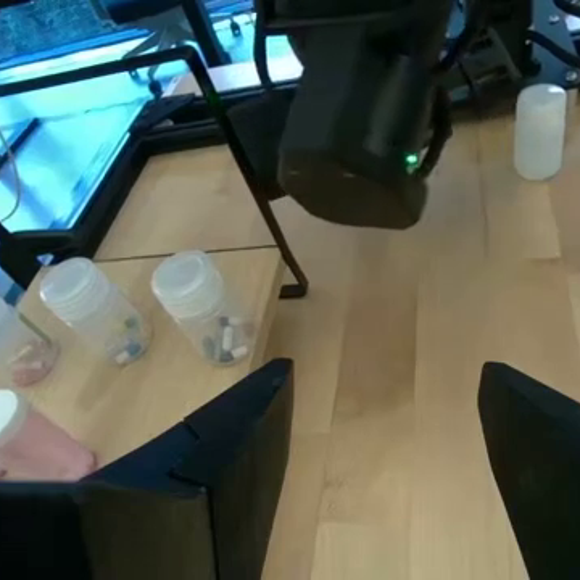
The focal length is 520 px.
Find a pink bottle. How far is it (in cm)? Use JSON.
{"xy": [5, 429], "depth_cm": 21.8}
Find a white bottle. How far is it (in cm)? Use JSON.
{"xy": [542, 102], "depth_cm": 34.7}
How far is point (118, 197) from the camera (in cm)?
50.1
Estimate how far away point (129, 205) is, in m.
0.50
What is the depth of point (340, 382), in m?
0.32
